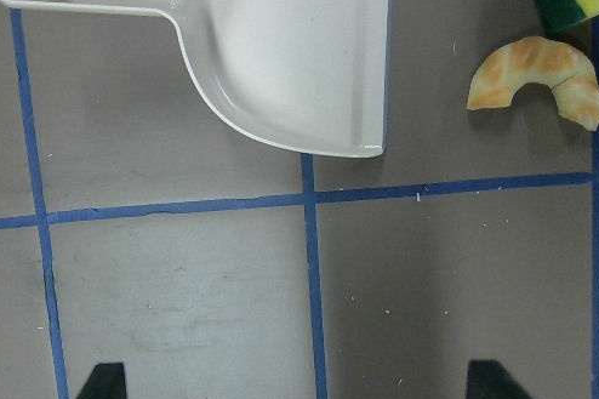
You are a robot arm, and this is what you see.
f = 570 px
Q1. Which gripper-frame move puts the fingers right at the croissant at (532, 60) in mm?
A1. 194 millimetres to the right, then 108 millimetres up, then 307 millimetres forward

